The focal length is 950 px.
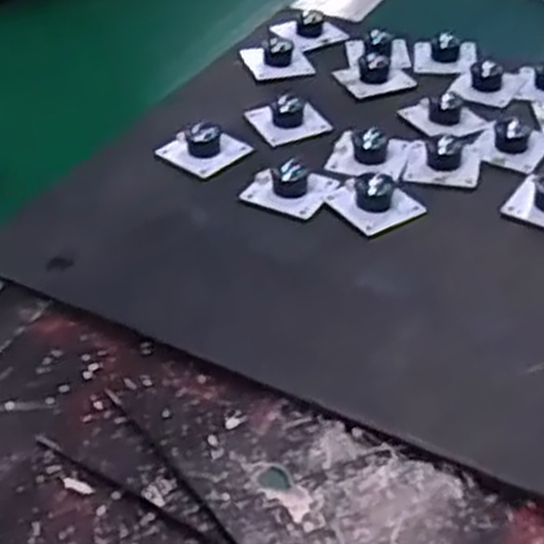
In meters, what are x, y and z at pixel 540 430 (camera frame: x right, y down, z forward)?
(0.114, 0.068, 0.405)

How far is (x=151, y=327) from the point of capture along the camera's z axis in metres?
0.466

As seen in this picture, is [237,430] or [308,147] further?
[308,147]

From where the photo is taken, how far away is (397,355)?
0.441 meters

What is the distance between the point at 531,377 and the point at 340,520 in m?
0.114

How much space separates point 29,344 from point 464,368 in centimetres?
20.8

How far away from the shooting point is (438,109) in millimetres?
602

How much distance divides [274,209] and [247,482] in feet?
0.599

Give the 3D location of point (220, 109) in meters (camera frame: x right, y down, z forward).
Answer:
(-0.034, -0.106, 0.616)

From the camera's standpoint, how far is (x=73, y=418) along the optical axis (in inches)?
16.59

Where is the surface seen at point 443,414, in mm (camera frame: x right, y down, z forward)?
(75, 62, 414)

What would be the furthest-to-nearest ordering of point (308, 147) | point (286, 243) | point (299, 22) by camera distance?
point (299, 22)
point (308, 147)
point (286, 243)

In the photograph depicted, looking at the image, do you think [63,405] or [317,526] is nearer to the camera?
[317,526]

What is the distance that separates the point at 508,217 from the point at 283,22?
0.268 metres

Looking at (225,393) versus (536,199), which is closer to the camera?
(225,393)

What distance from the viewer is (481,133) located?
0.586m

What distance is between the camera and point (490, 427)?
40.6cm

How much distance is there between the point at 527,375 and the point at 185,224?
200mm

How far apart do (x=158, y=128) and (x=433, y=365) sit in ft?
0.876

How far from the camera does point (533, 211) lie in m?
0.528

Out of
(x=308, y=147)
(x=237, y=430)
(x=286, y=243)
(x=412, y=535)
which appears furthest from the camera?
(x=308, y=147)

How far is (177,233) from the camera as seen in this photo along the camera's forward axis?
0.511 meters

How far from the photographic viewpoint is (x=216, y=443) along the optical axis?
1.349 ft
